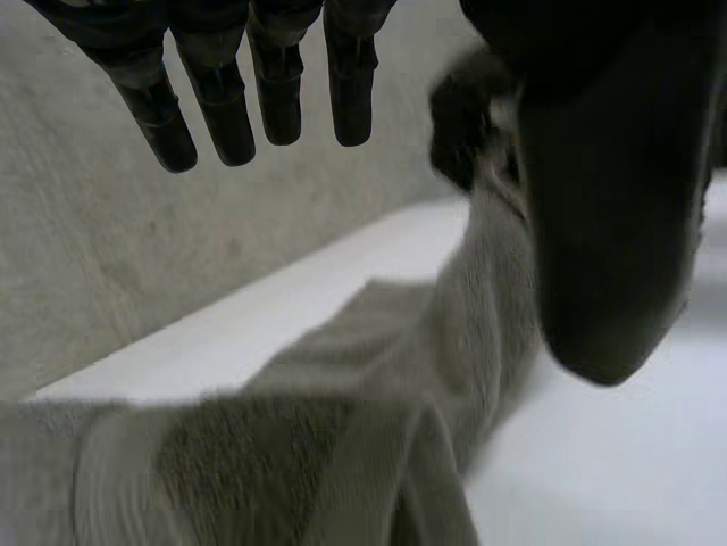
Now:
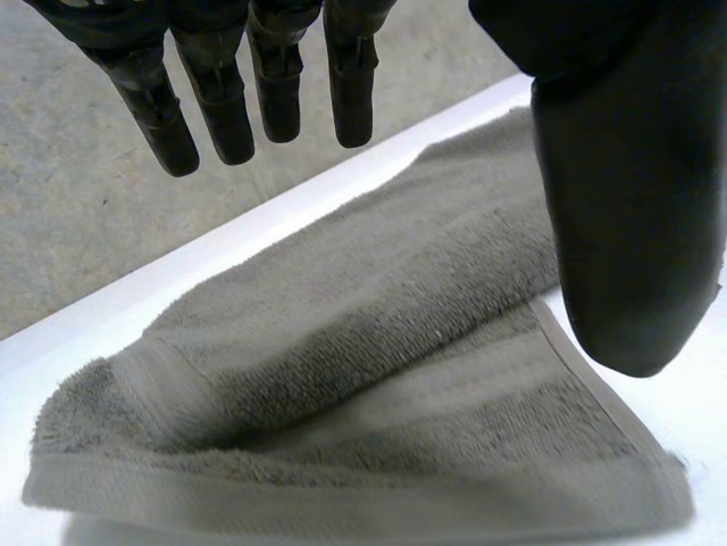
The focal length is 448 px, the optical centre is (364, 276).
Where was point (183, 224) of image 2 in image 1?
[20, 378]
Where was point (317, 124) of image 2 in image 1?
[192, 264]
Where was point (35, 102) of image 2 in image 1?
out of view
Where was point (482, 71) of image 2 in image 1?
[371, 207]
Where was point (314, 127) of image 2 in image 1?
[188, 268]
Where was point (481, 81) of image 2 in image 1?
[369, 217]
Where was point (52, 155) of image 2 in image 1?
out of view
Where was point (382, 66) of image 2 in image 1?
[265, 207]
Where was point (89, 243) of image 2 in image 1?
out of view
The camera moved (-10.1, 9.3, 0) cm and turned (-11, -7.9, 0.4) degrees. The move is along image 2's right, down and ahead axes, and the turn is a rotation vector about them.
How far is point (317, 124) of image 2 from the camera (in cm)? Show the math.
Match in image 1: (192, 264)
Lens distortion: small
With the camera's turn undone = (192, 264) rotated by (11, 7.9, -0.4) degrees = (256, 180)
Parallax in x = 256 - 317 = -61 px
Pixels from centre = 256 - 364 = -108 px
Depth = (focal length * move right - pixels from centre * move ahead) / parallax = (448 * (-10.1) - (-108) * 0) / (-61) = (-4524.8 - 0) / (-61) = -4524.8 / (-61) = 74.2 cm
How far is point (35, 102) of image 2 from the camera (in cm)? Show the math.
Match in image 1: out of view, so can't triangulate
Depth by eye ~ 53.2 cm
